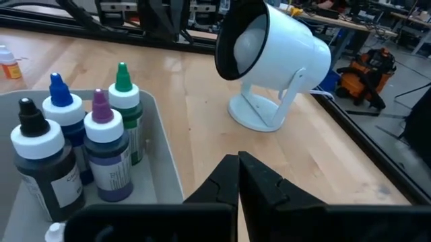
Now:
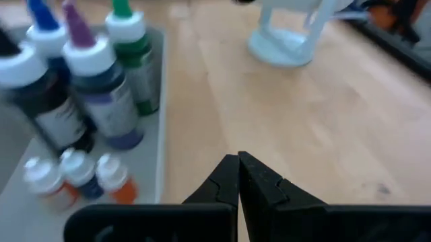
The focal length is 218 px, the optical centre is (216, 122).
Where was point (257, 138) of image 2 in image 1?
hidden
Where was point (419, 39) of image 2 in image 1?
[385, 106]
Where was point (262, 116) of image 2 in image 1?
hidden
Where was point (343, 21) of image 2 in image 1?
[312, 94]
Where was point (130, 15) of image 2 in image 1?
[130, 87]
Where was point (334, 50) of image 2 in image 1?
[302, 119]
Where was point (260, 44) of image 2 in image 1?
[239, 107]
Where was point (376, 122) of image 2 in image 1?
[328, 190]
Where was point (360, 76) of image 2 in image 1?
[320, 147]
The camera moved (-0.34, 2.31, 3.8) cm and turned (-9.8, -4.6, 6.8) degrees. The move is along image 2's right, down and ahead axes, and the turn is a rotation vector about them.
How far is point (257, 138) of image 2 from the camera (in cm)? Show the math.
In image 1: hidden, so can't triangulate
Estimated depth ~ 22.4 cm
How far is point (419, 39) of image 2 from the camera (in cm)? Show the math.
In image 1: (385, 106)
Lens distortion: small
With the camera's turn undone = (385, 106) rotated by (9.8, 4.6, -6.8) degrees = (416, 42)
Disparity in x = 416 - 419 = -3 px, too small to triangulate
Estimated depth ~ 223.3 cm
